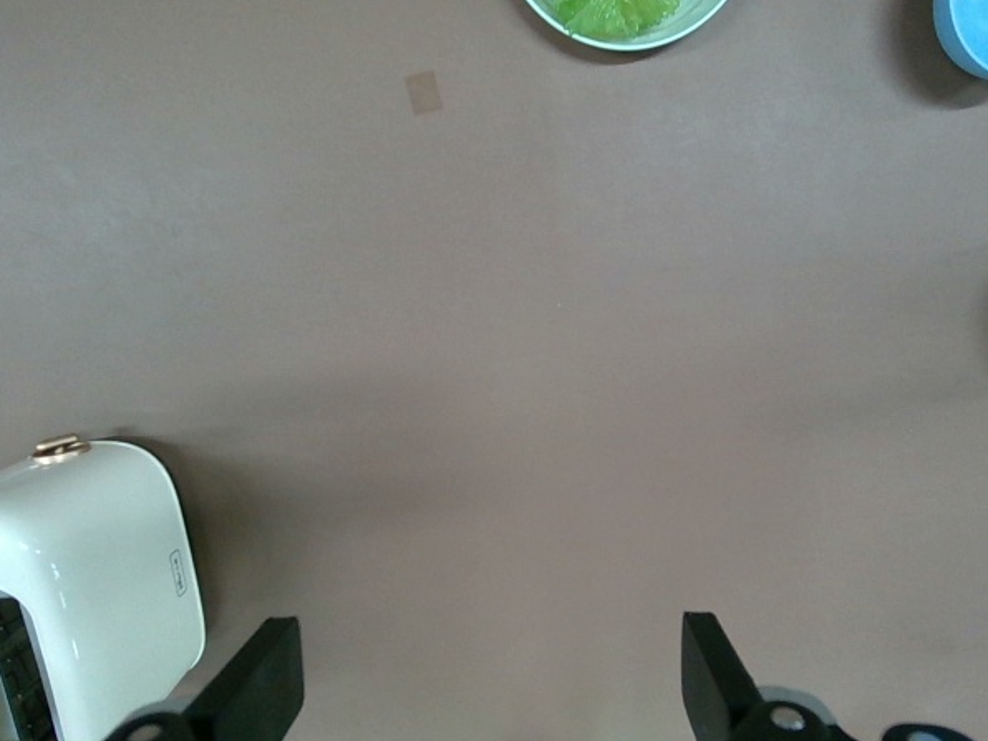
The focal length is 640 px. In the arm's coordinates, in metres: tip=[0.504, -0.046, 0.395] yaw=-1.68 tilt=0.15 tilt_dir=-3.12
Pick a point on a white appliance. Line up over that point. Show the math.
White appliance: at (96, 567)
Spot straight below the gripper: (514, 348)
Gap right in the image ~ -0.303 m
Gap up in the image ~ -0.132 m
Image right, in the arm's axes = (cos(yaw), sin(yaw)) = (cos(-1.68), sin(-1.68)) = (-0.109, -0.994)
Image up, in the arm's axes = (-sin(yaw), cos(yaw)) = (0.994, -0.109)
Move = gap right * image right + gap up * image up = -0.303 * (-0.109, -0.994) + (-0.132) * (0.994, -0.109) = (-0.098, 0.316) m
Goal = tip + move = (0.504, -0.046) + (-0.098, 0.316) = (0.406, 0.270) m
Distance to move = sqrt((-0.098)**2 + 0.316**2) = 0.331 m
Lined up to begin with (within 0.02 m)? 0.331 >= 0.02, so no
